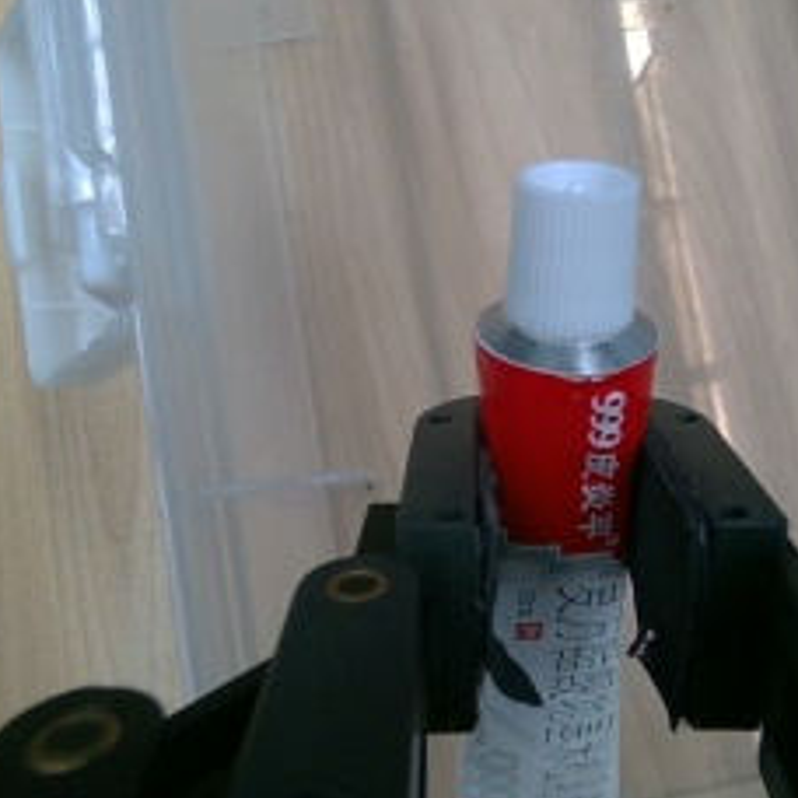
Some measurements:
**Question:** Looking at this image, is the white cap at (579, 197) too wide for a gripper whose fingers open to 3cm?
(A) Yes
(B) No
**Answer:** B

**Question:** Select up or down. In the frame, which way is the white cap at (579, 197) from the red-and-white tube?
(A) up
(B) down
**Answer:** A

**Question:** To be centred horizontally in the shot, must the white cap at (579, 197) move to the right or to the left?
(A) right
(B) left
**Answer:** B

